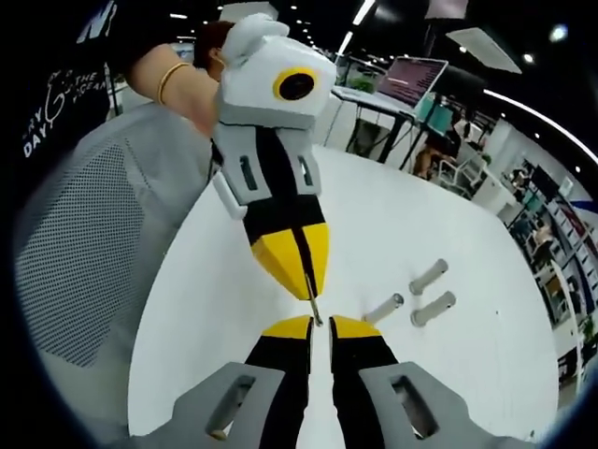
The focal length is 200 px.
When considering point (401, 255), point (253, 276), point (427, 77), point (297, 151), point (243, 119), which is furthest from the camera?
point (427, 77)

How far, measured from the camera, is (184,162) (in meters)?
0.261

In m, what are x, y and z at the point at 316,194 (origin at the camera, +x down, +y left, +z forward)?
(-0.025, -0.003, 0.142)

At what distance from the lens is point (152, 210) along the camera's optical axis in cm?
20.6

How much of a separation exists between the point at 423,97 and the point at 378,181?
327 mm

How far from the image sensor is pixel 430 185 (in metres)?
0.565

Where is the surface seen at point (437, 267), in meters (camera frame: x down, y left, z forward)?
(0.050, -0.160, 0.210)

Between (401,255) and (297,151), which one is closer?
(297,151)

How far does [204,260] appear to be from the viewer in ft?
0.676

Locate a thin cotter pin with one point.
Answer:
(315,311)

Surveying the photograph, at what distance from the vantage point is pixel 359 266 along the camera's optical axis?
25.9cm

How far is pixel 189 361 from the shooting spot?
0.126 metres

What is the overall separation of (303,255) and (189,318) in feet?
0.463

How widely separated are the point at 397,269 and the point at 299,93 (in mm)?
261

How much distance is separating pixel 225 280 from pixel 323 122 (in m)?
1.750

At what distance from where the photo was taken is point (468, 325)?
0.720 ft

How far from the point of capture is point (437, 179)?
78.38 inches

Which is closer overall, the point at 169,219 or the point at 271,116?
the point at 271,116
